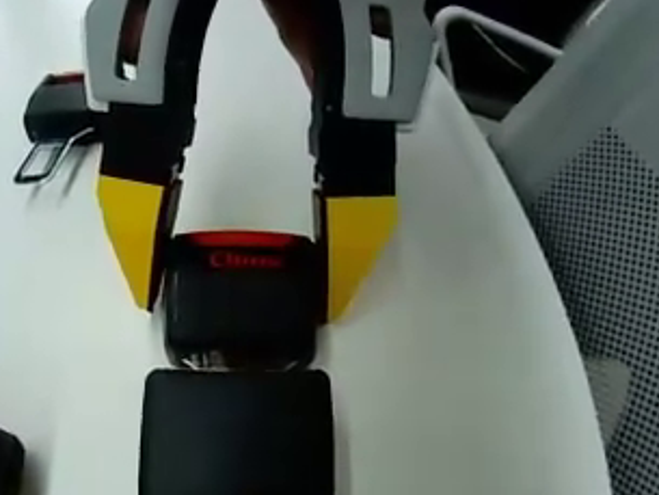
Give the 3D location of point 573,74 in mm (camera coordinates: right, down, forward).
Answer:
(141, -102, 219)

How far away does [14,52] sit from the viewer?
0.285 metres

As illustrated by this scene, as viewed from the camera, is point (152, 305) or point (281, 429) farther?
point (152, 305)

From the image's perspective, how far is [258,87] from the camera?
261mm

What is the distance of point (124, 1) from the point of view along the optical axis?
11.0cm

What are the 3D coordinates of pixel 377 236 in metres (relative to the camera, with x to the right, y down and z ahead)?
(0.014, -0.003, 0.138)

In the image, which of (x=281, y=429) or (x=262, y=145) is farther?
(x=262, y=145)

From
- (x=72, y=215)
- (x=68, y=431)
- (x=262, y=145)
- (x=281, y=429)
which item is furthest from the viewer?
(x=262, y=145)

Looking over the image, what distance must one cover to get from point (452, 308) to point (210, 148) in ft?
0.444

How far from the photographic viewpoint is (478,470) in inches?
5.41

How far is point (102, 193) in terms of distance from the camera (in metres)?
0.124

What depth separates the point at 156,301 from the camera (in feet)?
0.517

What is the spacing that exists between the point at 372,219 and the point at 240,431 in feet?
0.234

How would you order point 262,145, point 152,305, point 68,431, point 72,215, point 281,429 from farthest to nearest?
point 262,145
point 72,215
point 152,305
point 68,431
point 281,429

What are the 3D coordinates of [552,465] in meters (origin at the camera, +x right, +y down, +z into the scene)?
(0.088, 0.074, 0.142)

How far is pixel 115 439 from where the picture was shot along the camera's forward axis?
0.402 ft

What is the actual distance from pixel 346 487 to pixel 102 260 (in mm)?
126

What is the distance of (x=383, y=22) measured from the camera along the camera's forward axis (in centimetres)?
12.0

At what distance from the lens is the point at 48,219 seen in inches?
6.95

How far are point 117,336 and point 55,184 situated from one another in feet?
0.315

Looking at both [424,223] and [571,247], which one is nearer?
[424,223]

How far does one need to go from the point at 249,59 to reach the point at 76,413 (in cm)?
24.3

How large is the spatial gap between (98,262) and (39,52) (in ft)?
0.779
